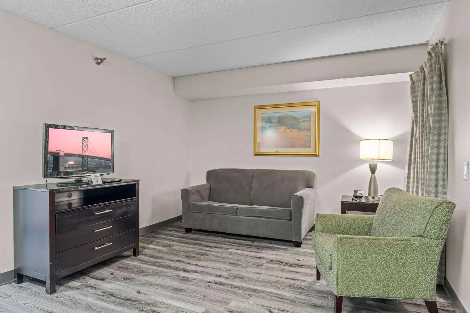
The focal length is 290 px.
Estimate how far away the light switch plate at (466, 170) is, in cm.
193.6
